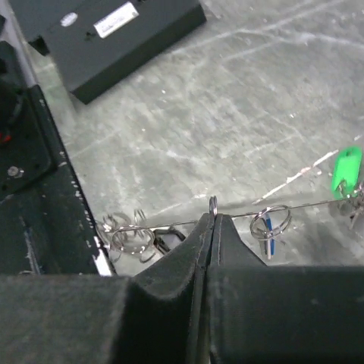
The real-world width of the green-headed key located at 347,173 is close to 2 cm.
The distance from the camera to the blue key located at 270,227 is 27 cm.
